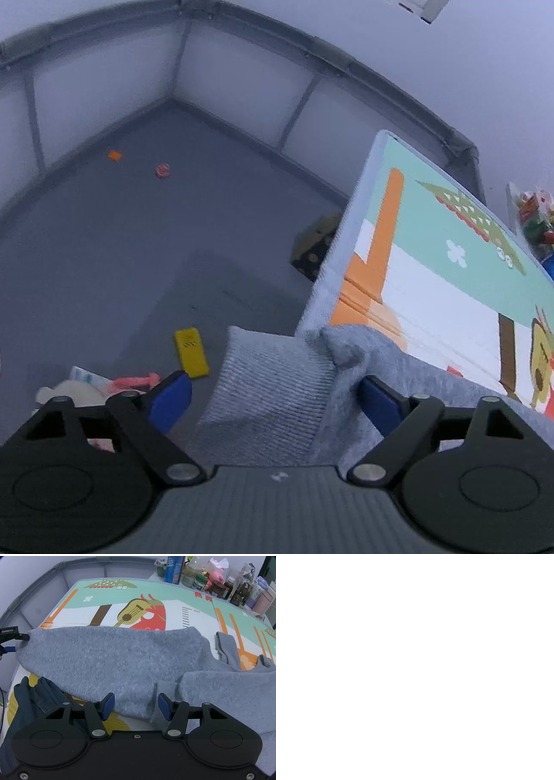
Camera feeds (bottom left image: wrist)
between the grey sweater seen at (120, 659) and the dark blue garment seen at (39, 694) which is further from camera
grey sweater
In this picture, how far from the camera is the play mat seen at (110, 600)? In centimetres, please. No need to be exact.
36
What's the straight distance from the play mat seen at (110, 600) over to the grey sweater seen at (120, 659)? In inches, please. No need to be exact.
9
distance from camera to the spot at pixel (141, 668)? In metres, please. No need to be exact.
0.24
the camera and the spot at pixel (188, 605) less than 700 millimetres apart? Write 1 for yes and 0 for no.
1
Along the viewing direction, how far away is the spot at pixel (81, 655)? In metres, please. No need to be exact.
0.25
